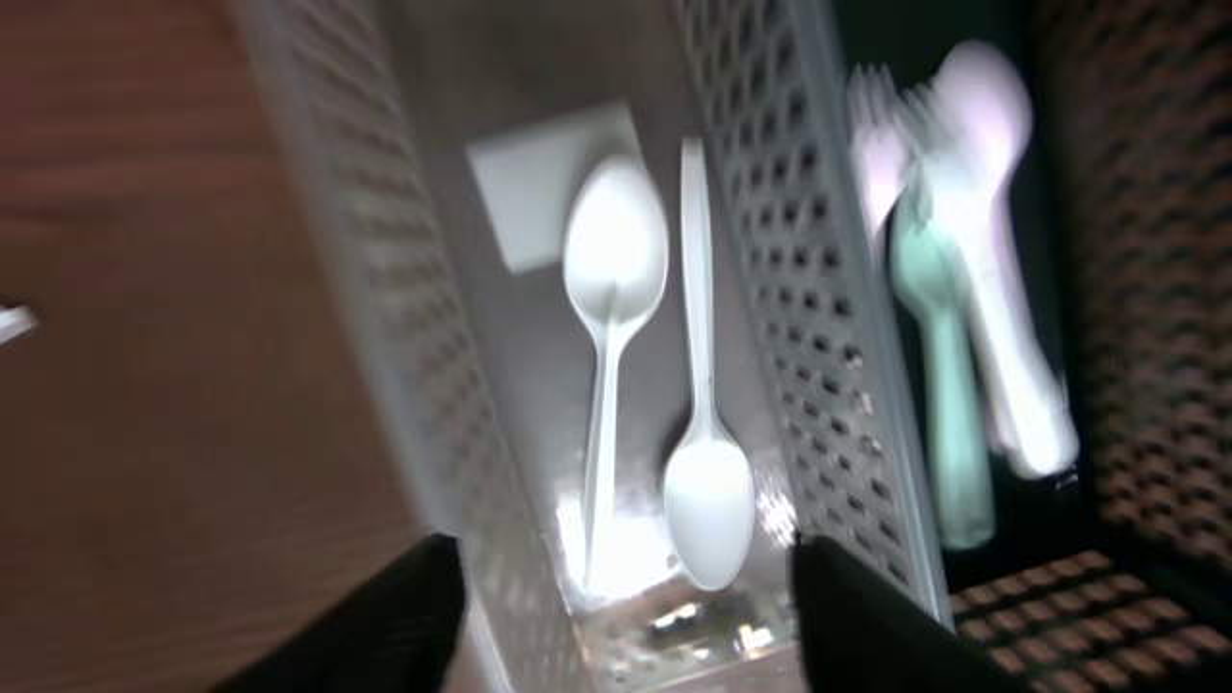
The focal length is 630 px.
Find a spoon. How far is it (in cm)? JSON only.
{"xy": [707, 478], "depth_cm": 25.5}
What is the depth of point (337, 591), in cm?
25.1
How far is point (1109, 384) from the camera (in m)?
0.23
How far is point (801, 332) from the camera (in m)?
0.20
